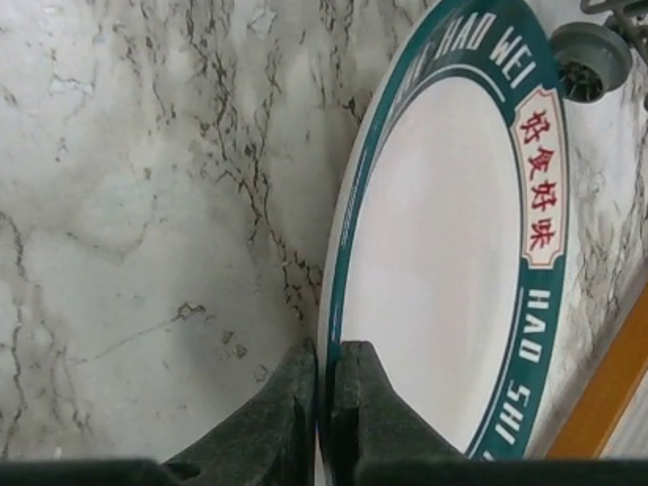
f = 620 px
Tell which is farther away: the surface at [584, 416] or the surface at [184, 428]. The surface at [584, 416].
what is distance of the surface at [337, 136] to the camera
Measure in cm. About 22.8 cm.
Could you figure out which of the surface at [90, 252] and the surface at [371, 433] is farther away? The surface at [90, 252].
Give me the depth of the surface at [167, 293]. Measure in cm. About 20.3 cm.
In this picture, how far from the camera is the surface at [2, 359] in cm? About 18.1 cm.
